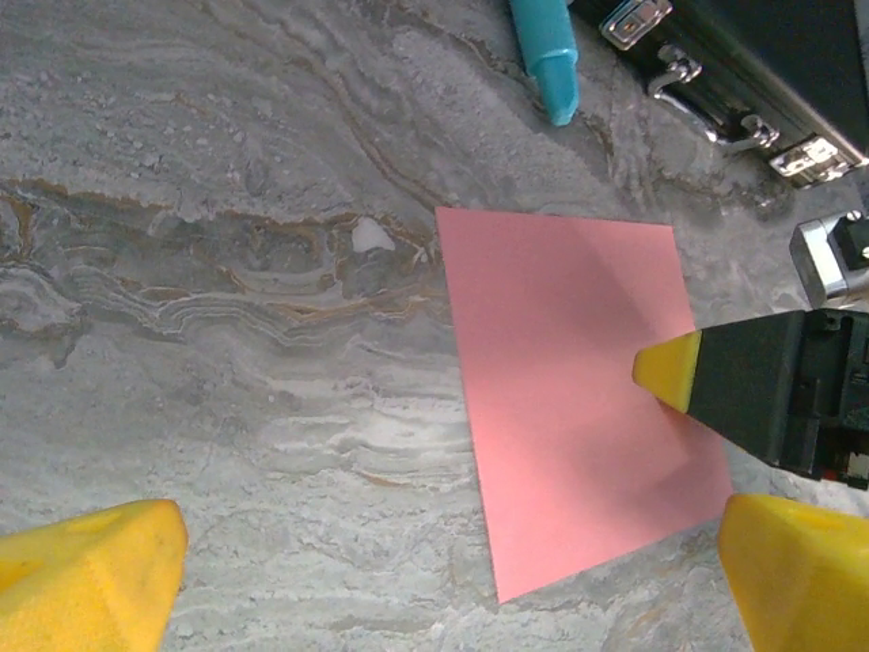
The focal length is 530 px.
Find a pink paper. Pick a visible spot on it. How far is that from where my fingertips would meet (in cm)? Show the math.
Where the fingertips would meet: pixel (448, 527), depth ≈ 9.3 cm
Pink paper: pixel (592, 469), depth ≈ 29.4 cm
Forward = object depth − fingertip depth = 29.4 − 9.3 = 20.1 cm
Right of the fingertips ≈ 8.2 cm
Down from the fingertips ≈ 4.4 cm
Distance = √(forward² + right² + down²) = √(20.1² + 8.2² + 4.4²) = 22.1 cm
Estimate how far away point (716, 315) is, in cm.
38.4
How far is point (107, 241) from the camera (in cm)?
19.9
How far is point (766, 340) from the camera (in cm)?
20.5
